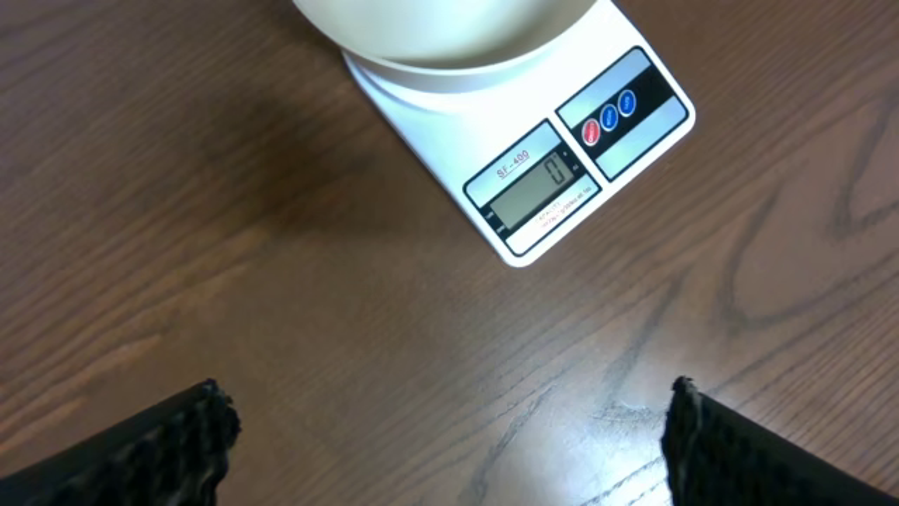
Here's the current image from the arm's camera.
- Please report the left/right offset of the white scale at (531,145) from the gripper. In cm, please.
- 5 cm right
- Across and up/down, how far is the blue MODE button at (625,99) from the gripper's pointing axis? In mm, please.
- 106 mm right; 34 mm up
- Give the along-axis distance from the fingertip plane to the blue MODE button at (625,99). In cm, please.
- 22 cm
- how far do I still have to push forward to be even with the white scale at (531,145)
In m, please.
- 0.21 m
